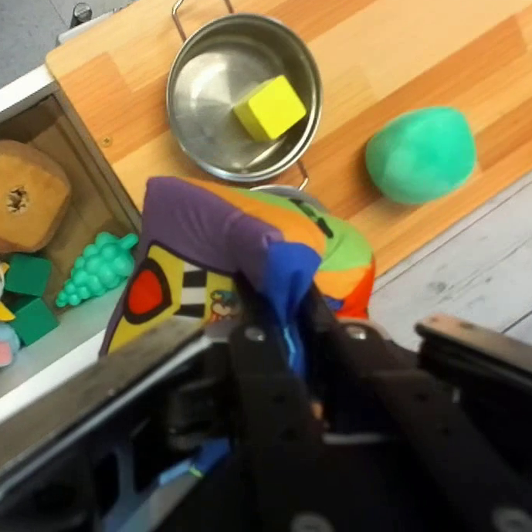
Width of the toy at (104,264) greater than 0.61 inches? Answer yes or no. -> Yes
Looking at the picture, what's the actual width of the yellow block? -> The yellow block: about 1.4 inches.
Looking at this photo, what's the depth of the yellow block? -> Estimated at 13.6 inches.
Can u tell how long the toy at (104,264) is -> It's about 2.9 inches long.
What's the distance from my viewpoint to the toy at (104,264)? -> The depth is 16.2 inches.
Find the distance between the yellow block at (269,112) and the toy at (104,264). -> They're about 6.3 inches apart.
